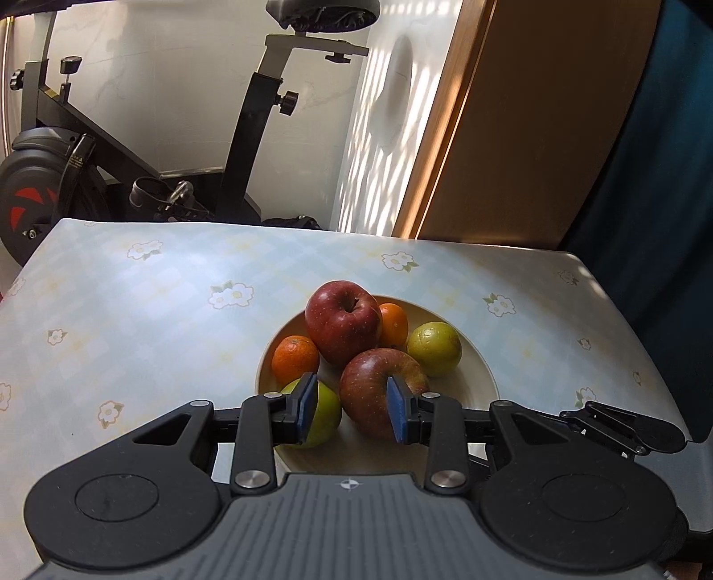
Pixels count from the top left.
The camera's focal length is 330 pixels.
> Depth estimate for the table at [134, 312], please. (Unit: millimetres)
272 mm
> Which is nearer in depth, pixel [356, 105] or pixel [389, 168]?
Pixel [389, 168]
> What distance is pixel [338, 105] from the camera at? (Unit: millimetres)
846 mm
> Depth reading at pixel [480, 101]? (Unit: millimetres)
331 mm
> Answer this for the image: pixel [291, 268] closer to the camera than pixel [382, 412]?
No
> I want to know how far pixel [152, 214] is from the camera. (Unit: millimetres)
484 mm
